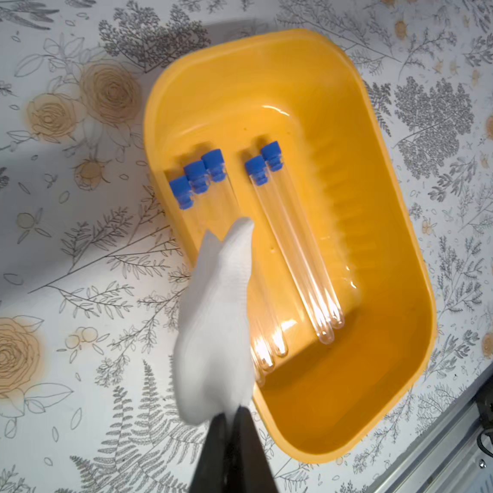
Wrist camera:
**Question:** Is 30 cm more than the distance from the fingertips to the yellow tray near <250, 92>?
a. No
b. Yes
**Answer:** b.

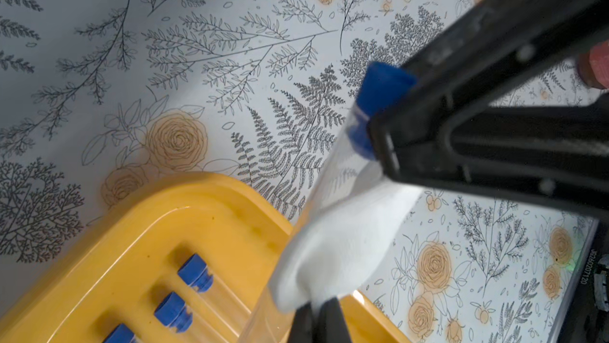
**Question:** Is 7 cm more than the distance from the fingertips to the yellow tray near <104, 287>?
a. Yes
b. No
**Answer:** b.

